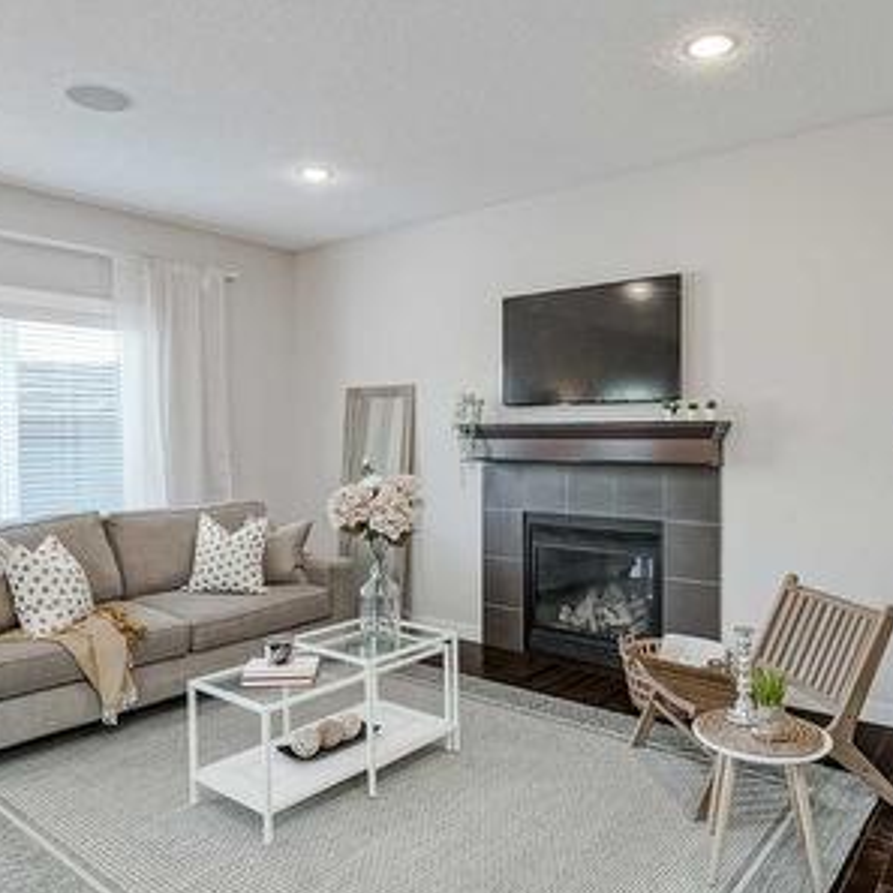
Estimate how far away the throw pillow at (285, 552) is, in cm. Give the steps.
Endpoints: (292, 521), (282, 584)
True size ≈ 35.3 cm
Size in the image = sqrt((292 - 282)^2 + (584 - 521)^2) = 64 px
Focal length ≈ 750 px
Distance from the camera = focal length * true size / size in the image = 750 * 35.3 / 64 = 413.7 cm
